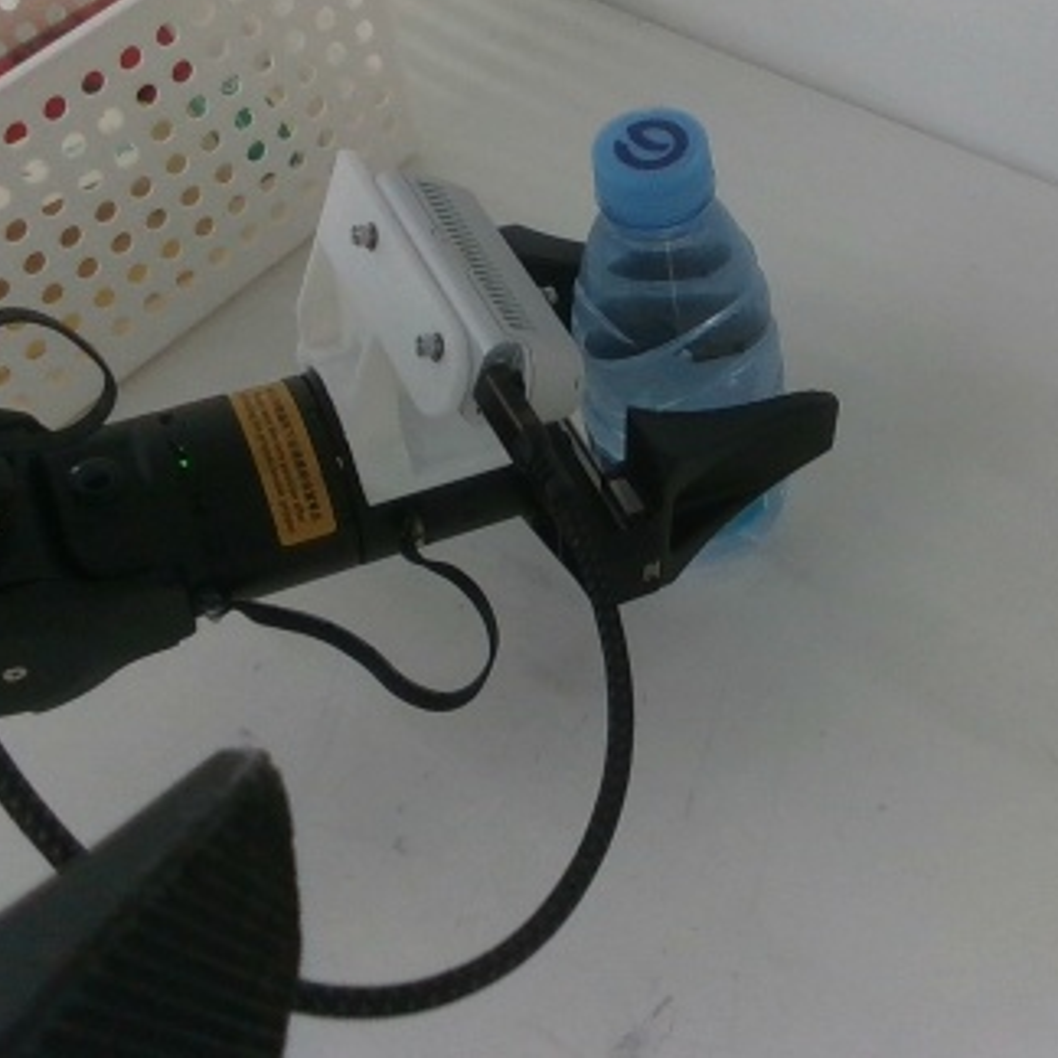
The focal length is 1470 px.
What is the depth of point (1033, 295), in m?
0.567
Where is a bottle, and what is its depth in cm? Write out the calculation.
Location: (671, 295)
Edge pixels: (577, 301), (753, 253)
Size in the image = √((753 − 577)² + (301 − 253)²) = 182 px
True size ≈ 5.1 cm
Depth = focal length × true size ÷ size in the image = 1470 × 5.1 ÷ 182 = 41.2 cm
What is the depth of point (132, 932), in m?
0.088
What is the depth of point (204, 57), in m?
0.516
